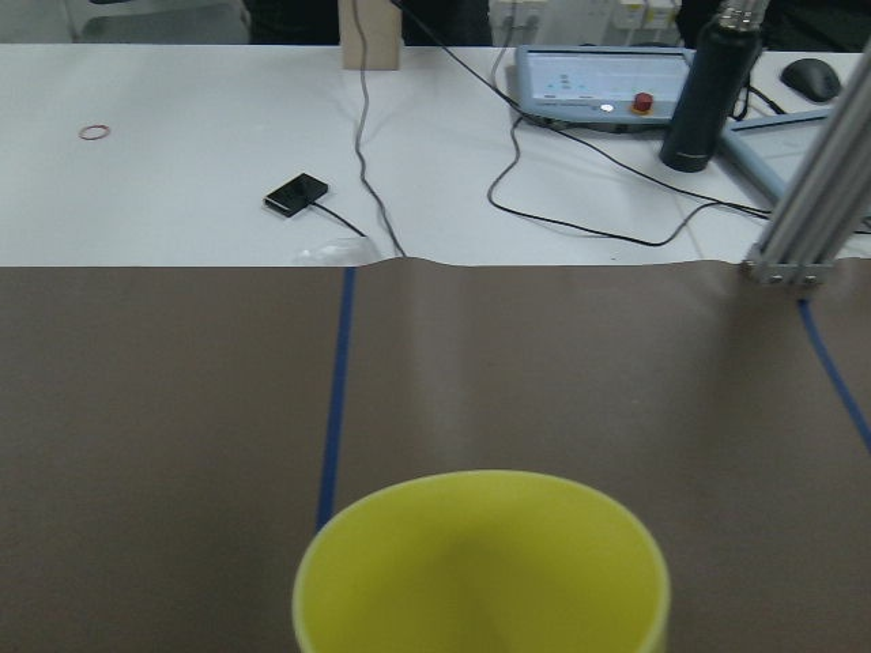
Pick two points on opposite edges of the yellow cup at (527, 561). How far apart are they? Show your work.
Actual size ≈ 9.2 cm
Endpoints: (302, 561), (663, 561)
Apparent size = 663 − 302 = 361 px
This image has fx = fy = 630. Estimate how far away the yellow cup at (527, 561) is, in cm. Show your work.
Distance from the camera = focal length × actual size ÷ apparent size = 630 × 9.2 ÷ 361 = 16.1 cm
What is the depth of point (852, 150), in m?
0.462
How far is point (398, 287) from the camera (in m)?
0.528
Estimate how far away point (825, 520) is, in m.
0.425
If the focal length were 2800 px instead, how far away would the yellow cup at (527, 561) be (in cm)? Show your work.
Distance from the camera = focal length × actual size ÷ apparent size = 2800 × 9.2 ÷ 361 = 71.4 cm
